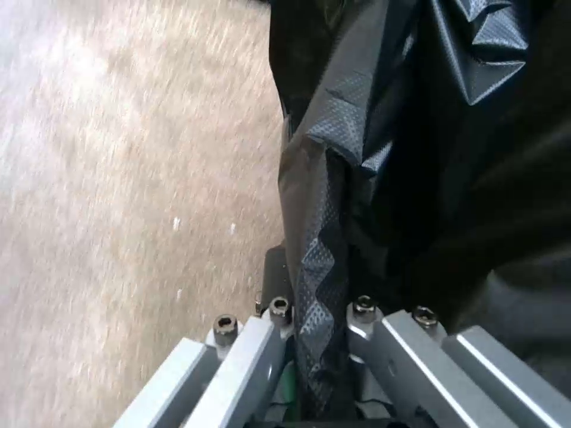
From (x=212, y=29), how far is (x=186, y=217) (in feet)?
0.771

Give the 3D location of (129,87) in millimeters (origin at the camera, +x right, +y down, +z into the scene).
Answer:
(-215, -134, 396)

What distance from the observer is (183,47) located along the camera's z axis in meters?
0.429

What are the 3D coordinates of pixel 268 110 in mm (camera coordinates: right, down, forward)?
(-25, -117, 424)

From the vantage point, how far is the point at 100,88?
389 mm

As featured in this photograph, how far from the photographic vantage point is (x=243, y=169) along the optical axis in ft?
1.289

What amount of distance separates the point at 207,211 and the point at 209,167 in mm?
47

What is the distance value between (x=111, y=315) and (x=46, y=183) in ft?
0.487

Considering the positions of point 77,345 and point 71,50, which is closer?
point 77,345

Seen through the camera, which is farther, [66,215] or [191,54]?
[191,54]

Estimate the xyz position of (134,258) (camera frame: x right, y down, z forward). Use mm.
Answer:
(-178, 37, 339)

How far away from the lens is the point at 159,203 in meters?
0.361

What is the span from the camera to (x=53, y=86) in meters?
0.379

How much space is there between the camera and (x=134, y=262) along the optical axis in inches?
13.33

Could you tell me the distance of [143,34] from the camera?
1.387ft

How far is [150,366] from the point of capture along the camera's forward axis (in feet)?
1.021

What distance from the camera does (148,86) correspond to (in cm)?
40.2

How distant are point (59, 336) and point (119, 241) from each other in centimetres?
9.4

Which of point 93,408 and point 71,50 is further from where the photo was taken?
point 71,50

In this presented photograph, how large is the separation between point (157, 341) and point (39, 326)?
12.3 cm

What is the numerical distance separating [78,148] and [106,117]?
45mm
